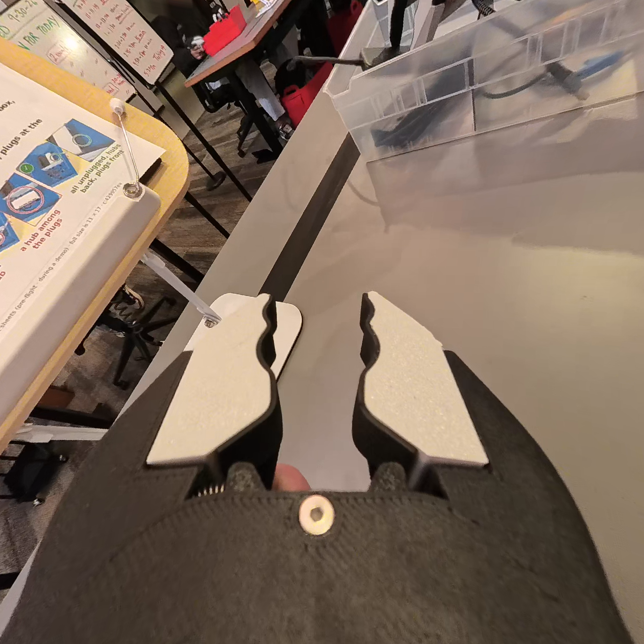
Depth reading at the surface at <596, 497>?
around 150 mm
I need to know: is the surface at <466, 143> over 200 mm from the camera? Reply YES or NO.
YES
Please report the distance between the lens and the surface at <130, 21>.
around 1071 mm
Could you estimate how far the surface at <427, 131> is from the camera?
around 321 mm
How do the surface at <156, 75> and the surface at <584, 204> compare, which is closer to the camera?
the surface at <584, 204>
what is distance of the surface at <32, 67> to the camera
around 205 mm
